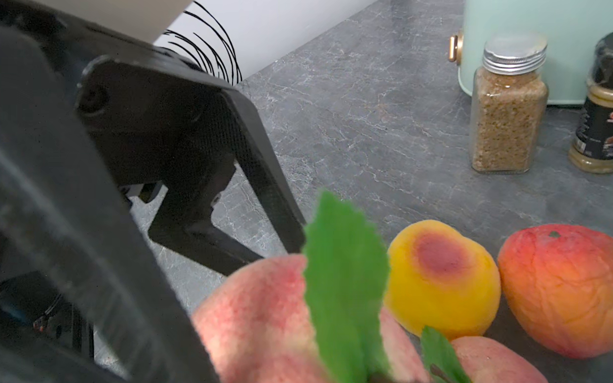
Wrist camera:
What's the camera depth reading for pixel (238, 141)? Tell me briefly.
Along the camera's viewing axis, pixel (238, 141) is 4.8 inches out.
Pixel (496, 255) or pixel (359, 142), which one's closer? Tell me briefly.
Of the two, pixel (359, 142) and pixel (496, 255), the one nearest the camera is pixel (496, 255).
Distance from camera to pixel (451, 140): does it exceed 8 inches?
Yes.
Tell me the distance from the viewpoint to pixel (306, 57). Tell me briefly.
The distance from the camera to pixel (306, 57) is 23.4 inches.
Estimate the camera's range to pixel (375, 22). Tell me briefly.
Pixel (375, 22) is at a depth of 24.0 inches.
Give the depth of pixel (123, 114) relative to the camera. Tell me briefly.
Pixel (123, 114) has a depth from the camera of 3.6 inches.
